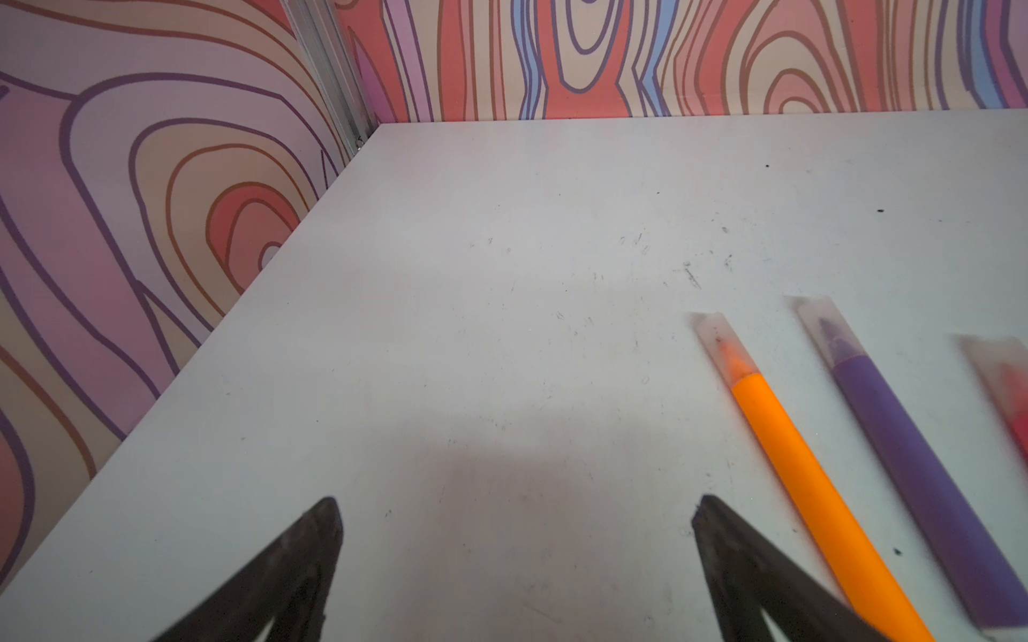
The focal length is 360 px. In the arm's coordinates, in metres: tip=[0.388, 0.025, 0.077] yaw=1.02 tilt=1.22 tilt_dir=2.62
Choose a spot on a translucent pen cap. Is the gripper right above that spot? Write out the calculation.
Translucent pen cap: at (733, 362)
Where the gripper would land: (529, 572)
Offset right in the image ≈ 0.104 m
Offset up in the image ≈ 0.078 m
Image right, in the arm's axes = (cos(yaw), sin(yaw)) = (cos(1.02), sin(1.02)) = (0.523, 0.852)
Image up, in the arm's axes = (-sin(yaw), cos(yaw)) = (-0.852, 0.523)
Move = offset right × image right + offset up × image up = 0.104 × (0.523, 0.852) + 0.078 × (-0.852, 0.523) = (-0.012, 0.129) m
Goal = tip + move = (0.388, 0.025) + (-0.012, 0.129) = (0.376, 0.154) m
Distance to move = √((-0.012)² + 0.129²) = 0.130 m
Lined up (within 0.02 m)? 0.130 ≥ 0.02, so no
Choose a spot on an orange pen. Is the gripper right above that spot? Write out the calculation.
Orange pen: at (869, 585)
Where the gripper would land: (529, 572)
Offset right in the image ≈ 0.114 m
Offset up in the image ≈ -0.008 m
Image right, in the arm's axes = (cos(yaw), sin(yaw)) = (cos(1.02), sin(1.02)) = (0.523, 0.852)
Image up, in the arm's axes = (-sin(yaw), cos(yaw)) = (-0.852, 0.523)
Move = offset right × image right + offset up × image up = 0.114 × (0.523, 0.852) + (-0.008) × (-0.852, 0.523) = (0.066, 0.093) m
Goal = tip + move = (0.388, 0.025) + (0.066, 0.093) = (0.454, 0.118) m
Distance to move = √(0.066² + 0.093²) = 0.114 m
Lined up (within 0.02 m)? 0.114 ≥ 0.02, so no
